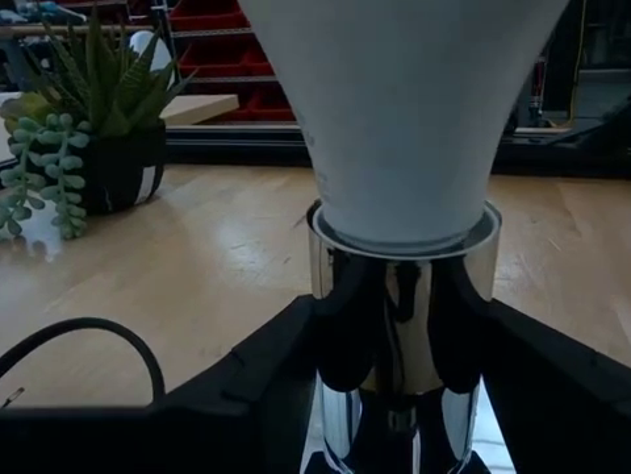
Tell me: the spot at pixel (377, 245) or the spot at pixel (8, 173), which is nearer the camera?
the spot at pixel (377, 245)
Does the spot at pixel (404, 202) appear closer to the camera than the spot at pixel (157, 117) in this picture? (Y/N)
Y
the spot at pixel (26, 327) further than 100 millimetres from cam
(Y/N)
Y
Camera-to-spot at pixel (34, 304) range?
218 millimetres
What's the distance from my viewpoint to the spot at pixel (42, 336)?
190 millimetres
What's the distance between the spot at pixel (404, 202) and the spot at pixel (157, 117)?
274 millimetres
